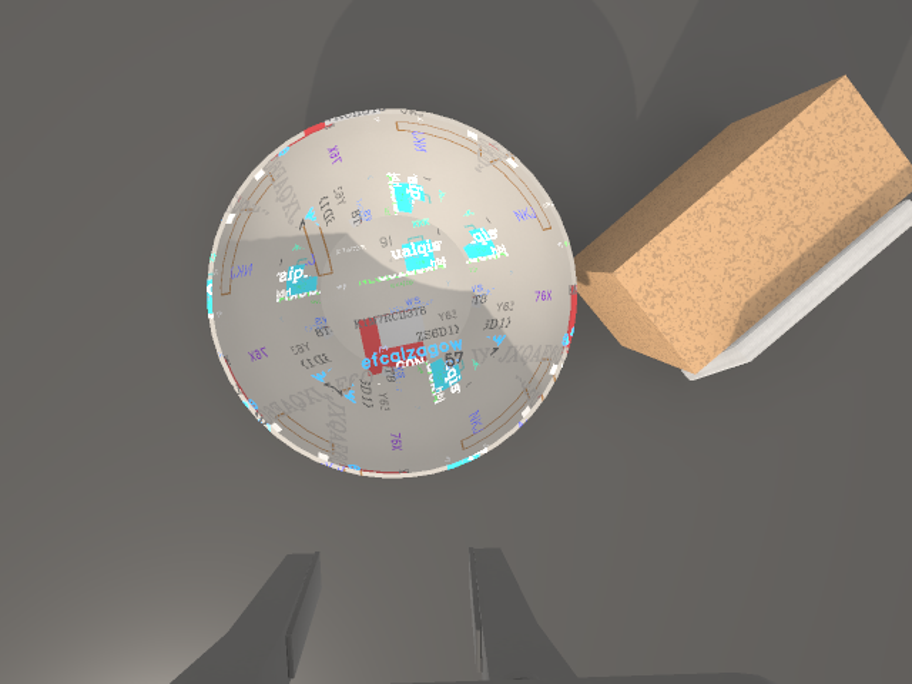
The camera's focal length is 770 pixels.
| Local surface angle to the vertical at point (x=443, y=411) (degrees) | 34° |
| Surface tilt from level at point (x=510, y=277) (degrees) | 54° |
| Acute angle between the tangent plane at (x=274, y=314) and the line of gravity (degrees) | 36° |
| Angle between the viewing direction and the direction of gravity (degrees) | 7° |
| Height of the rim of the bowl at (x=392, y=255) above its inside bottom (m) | 0.042 meters |
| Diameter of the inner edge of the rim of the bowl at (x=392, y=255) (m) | 0.099 meters |
